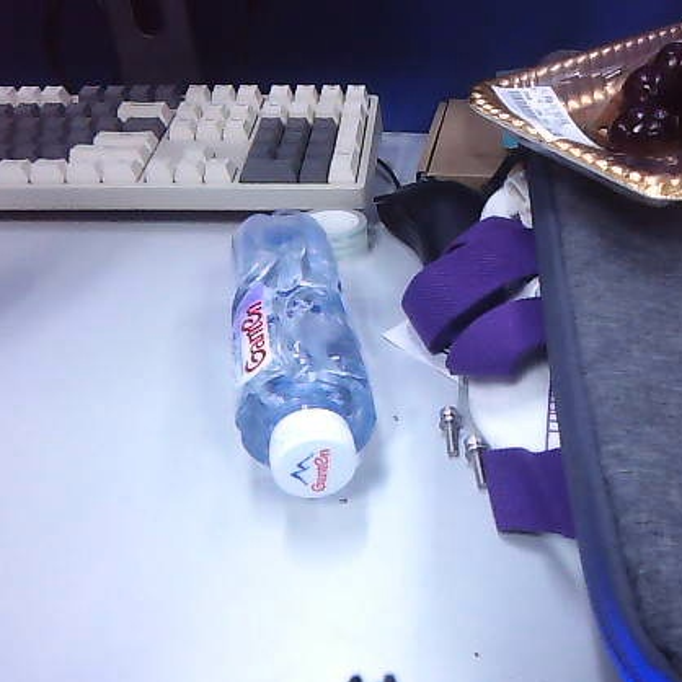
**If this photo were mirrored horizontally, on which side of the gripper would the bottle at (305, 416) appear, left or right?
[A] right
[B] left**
A

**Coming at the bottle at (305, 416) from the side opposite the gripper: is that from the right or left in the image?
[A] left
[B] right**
A

